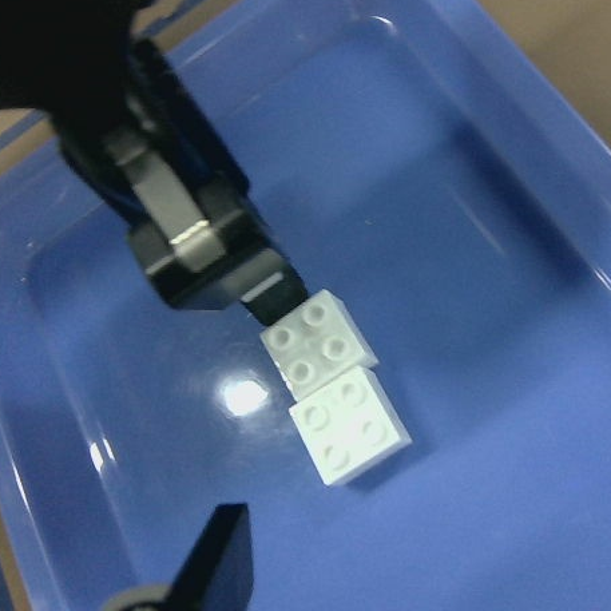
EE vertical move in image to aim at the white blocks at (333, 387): up
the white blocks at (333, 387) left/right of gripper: left
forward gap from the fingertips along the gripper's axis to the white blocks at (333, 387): 2.7 inches
